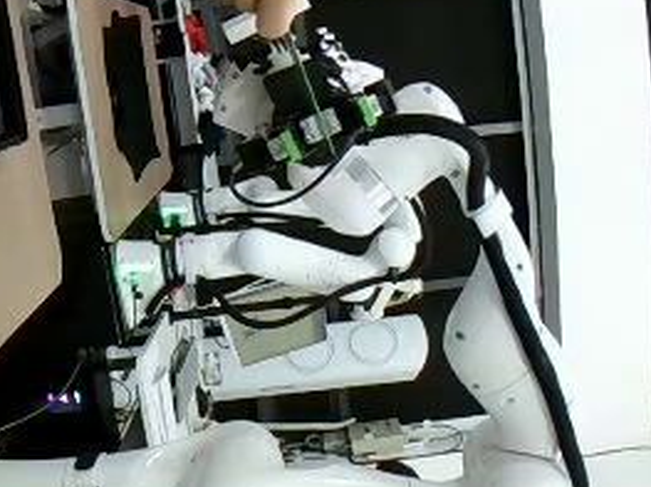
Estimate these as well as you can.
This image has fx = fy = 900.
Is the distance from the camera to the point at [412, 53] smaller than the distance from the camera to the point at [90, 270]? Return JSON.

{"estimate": false}

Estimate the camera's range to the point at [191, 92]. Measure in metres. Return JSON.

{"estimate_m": 4.07}

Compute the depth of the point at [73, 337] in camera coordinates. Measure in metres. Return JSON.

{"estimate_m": 2.03}

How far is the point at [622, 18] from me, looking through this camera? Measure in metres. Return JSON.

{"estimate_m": 4.49}

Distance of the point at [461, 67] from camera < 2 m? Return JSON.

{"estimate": false}

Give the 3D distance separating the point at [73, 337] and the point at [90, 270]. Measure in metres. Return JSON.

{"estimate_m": 0.19}

